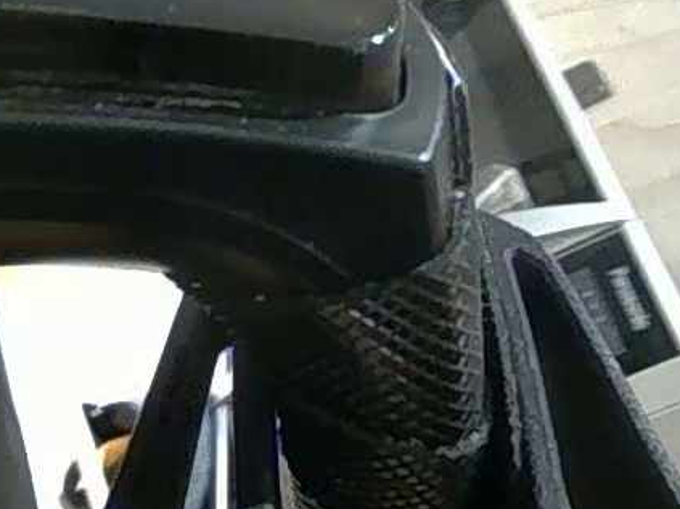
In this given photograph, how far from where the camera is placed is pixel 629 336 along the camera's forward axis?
46.9 centimetres

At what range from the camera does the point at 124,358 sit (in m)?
0.628

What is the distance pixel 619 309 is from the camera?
48.0 centimetres

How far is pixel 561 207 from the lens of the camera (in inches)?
21.52

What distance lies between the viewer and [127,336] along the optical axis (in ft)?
2.121

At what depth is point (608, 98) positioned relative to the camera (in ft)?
4.055

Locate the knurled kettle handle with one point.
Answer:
(385, 413)
